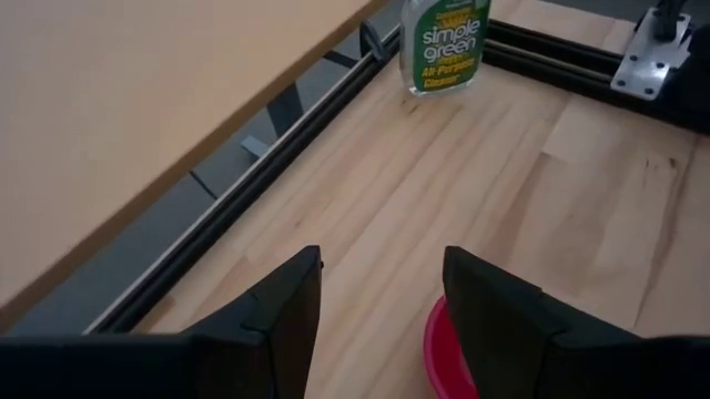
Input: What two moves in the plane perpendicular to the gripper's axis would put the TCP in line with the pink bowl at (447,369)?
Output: right by 60 millimeters; down by 163 millimeters
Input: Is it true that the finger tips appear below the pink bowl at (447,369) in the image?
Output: no
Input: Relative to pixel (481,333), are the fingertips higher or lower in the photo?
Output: higher
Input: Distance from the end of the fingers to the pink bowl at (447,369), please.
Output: 213 millimeters
